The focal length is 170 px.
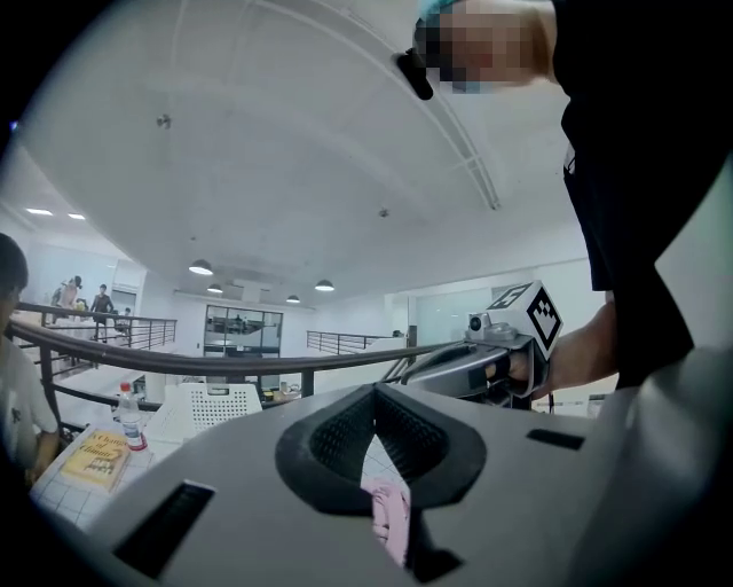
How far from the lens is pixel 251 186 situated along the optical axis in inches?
100.44

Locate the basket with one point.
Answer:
(211, 407)

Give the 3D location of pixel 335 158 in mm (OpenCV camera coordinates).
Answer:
(-507, -2111, 2208)

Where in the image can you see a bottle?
(131, 414)

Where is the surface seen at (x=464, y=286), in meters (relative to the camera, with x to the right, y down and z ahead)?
(2.802, -0.323, 4.678)

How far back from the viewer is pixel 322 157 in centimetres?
217.5

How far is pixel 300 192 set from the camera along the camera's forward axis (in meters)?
2.850

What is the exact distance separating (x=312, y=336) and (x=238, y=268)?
4.181 m

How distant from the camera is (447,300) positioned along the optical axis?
5253mm

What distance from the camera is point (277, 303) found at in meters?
6.928

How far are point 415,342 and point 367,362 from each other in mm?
3064

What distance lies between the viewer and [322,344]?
6915 millimetres

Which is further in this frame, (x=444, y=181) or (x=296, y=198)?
(x=296, y=198)

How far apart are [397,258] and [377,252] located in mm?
758

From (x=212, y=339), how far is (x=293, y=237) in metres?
5.862

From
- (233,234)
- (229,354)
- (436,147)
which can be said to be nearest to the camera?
(436,147)

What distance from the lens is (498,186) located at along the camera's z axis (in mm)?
2150

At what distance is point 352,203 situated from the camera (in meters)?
3.205

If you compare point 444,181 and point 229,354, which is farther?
point 229,354
